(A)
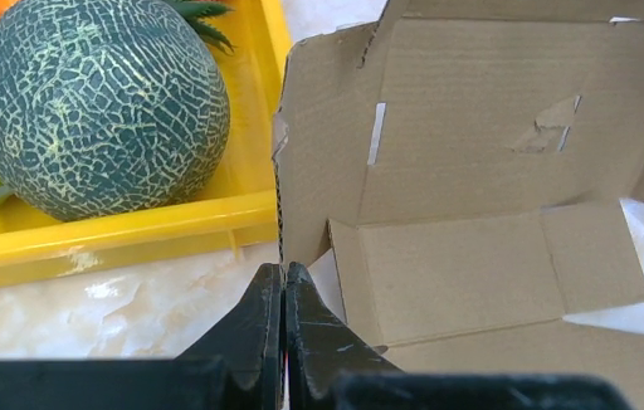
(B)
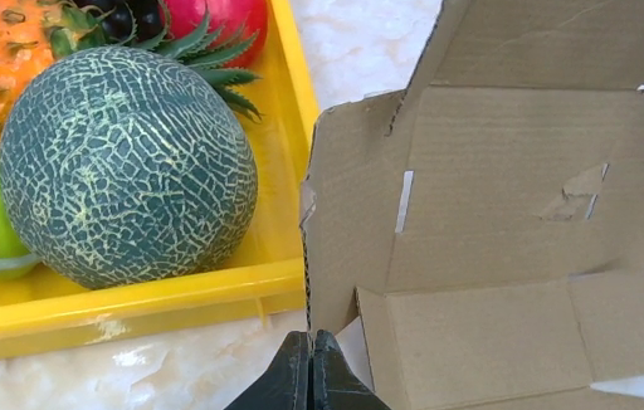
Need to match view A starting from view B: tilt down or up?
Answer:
down
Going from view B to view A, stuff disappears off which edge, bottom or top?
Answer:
top
